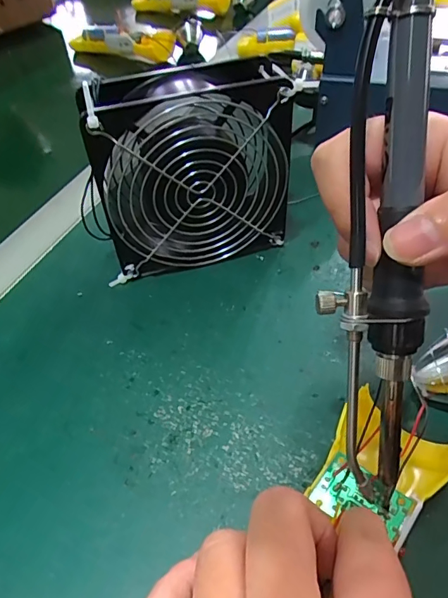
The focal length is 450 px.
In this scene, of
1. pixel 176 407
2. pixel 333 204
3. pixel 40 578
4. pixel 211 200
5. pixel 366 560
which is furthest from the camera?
pixel 211 200

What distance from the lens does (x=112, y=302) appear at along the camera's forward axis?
0.31m

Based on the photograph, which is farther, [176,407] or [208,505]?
[176,407]

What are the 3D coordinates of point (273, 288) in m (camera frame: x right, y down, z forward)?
(0.034, -0.007, 0.310)

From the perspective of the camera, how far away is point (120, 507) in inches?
8.63

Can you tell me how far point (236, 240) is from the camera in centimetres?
31.8

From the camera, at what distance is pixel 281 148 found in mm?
277

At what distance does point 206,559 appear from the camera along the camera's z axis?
0.451 ft

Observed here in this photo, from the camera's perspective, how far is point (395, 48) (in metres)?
0.15

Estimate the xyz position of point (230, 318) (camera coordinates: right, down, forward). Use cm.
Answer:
(0.4, 1.3, 29.4)

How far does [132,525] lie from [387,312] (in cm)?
15.4

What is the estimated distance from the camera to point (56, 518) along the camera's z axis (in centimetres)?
21.6

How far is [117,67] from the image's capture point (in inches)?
25.21

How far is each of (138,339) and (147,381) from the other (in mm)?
32

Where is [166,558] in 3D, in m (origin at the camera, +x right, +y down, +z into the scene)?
(-0.026, 0.118, 0.205)

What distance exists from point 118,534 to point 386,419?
13.4cm

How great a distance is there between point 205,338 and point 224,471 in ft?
0.28

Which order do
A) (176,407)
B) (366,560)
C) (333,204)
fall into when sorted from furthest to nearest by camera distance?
(176,407)
(333,204)
(366,560)

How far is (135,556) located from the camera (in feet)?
0.68

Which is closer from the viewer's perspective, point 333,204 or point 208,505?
point 333,204

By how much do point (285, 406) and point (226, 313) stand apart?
75mm

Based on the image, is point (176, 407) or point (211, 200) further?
point (211, 200)

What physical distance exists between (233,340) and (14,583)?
6.39 inches
